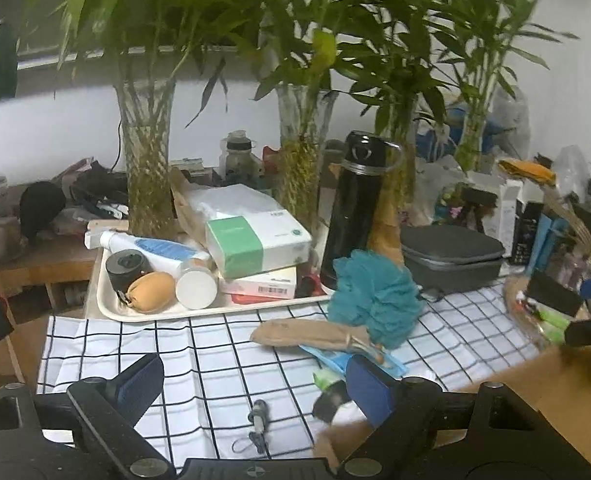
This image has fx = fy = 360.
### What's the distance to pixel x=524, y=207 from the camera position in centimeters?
66.3 centimetres

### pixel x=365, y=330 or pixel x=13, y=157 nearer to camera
pixel x=365, y=330

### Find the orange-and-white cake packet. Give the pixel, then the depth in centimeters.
not visible

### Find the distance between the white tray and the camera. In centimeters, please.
42.9 centimetres

